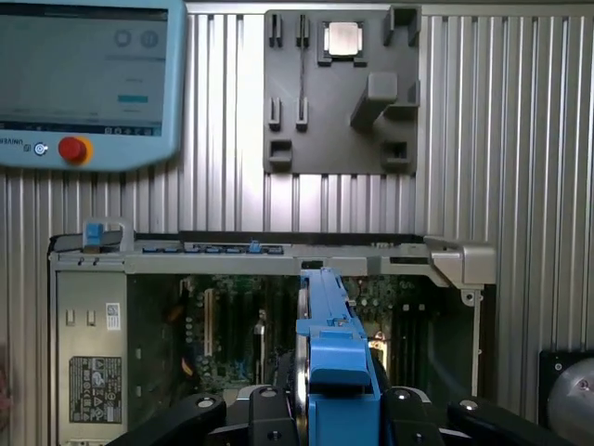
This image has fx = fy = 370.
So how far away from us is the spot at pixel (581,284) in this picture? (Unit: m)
0.496 m.

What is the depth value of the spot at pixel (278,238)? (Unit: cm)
I'd say 48.4 cm.

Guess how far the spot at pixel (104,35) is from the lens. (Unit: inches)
Around 18.3 in.

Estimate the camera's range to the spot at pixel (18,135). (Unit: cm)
Maybe 46.5 cm.

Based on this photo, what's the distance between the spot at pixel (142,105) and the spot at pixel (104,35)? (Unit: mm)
Looks like 103 mm.

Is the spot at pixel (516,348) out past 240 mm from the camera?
Yes

